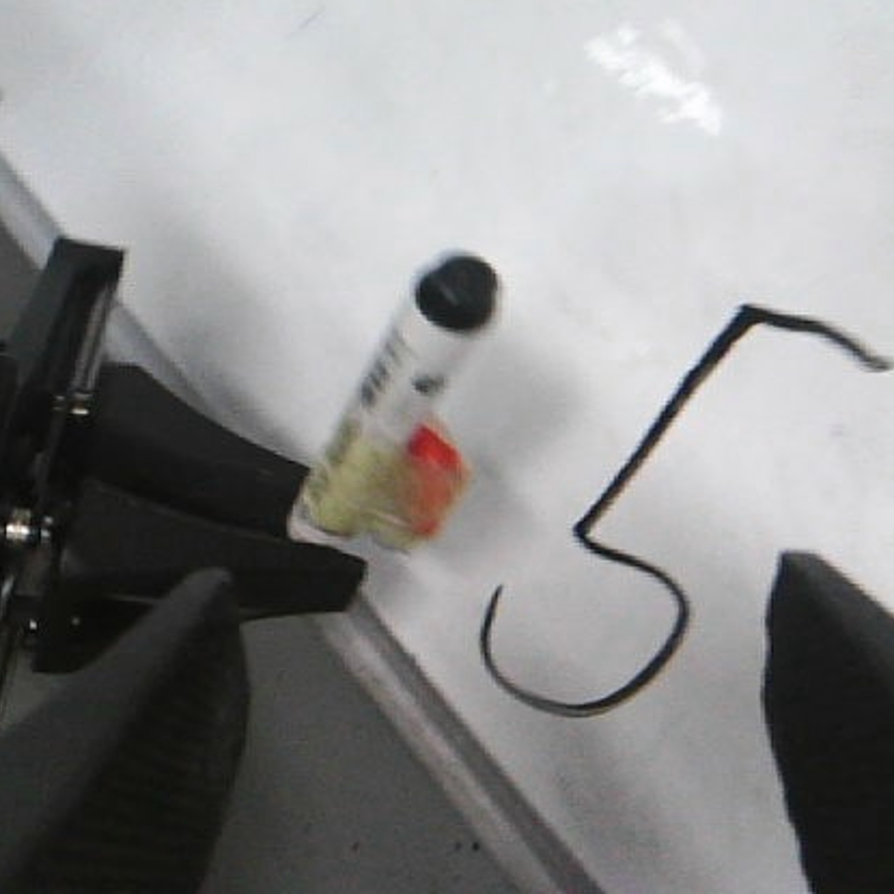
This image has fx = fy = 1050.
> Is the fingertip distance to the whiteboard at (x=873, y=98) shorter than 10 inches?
Yes.
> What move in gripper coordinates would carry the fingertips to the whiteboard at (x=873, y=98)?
3.1 inches right, 1.7 inches up and 5.0 inches forward.
